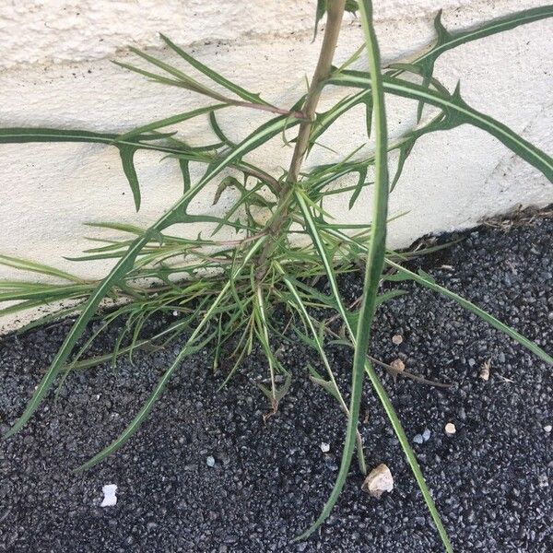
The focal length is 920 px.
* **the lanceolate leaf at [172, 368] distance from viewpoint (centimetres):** 54.8
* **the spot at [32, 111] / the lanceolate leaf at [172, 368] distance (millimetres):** 175
